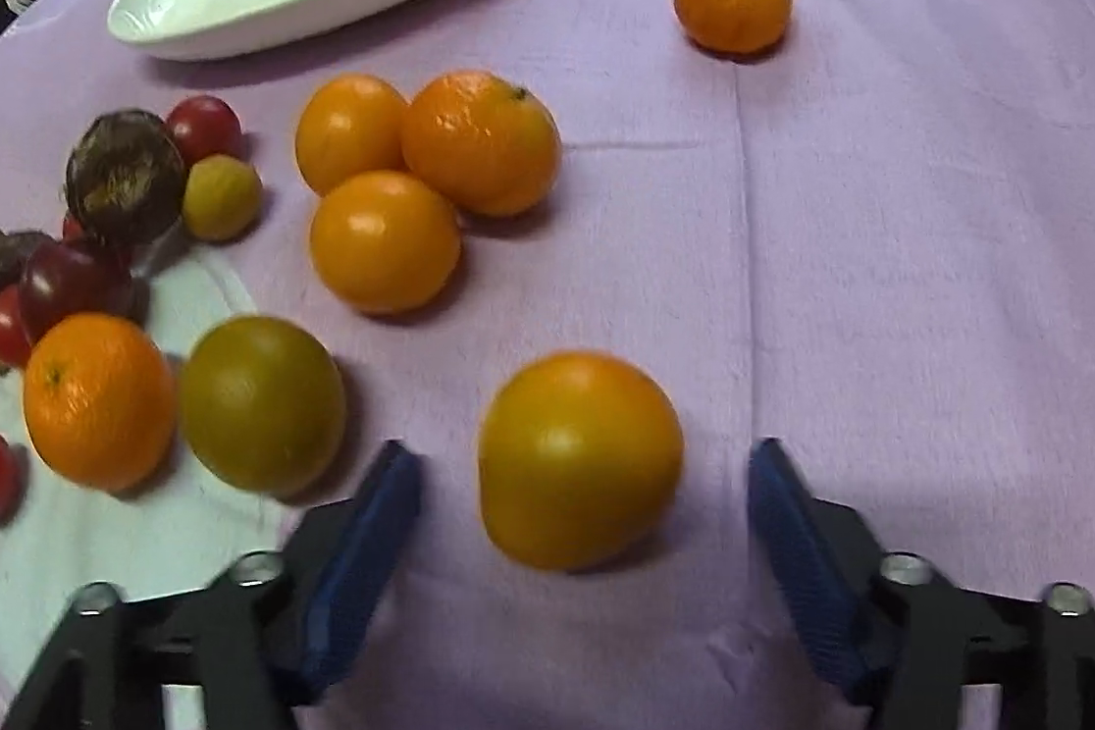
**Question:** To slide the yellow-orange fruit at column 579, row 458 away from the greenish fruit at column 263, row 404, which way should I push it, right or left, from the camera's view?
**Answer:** Right.

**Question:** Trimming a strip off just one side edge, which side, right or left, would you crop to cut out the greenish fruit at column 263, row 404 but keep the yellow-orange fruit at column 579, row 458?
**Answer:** Left.

